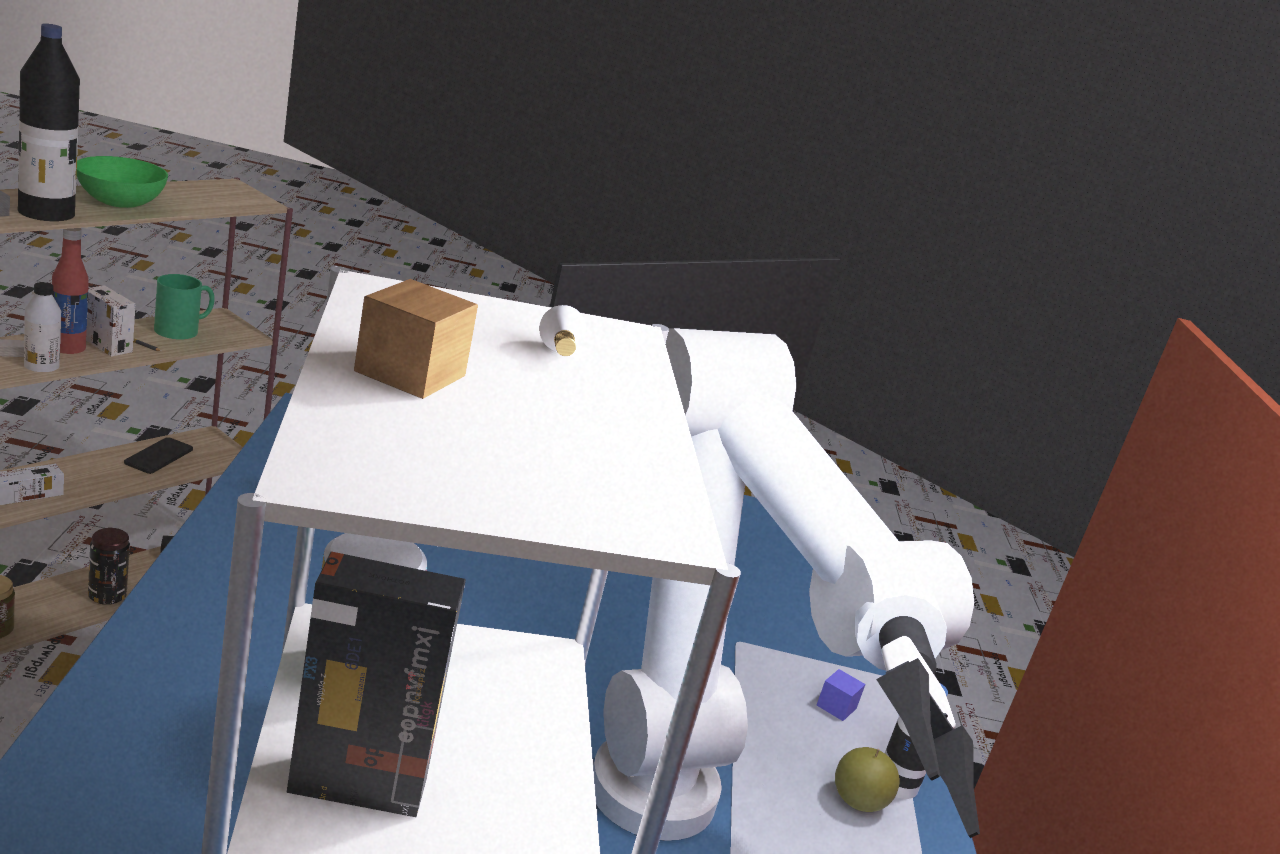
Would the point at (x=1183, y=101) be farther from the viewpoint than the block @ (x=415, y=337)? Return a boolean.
True
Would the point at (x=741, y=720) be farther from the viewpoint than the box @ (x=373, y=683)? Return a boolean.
True
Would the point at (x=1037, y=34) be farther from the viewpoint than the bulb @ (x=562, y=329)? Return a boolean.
True
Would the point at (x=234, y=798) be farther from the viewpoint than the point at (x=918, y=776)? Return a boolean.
False
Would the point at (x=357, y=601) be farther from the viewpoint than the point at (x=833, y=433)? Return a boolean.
False
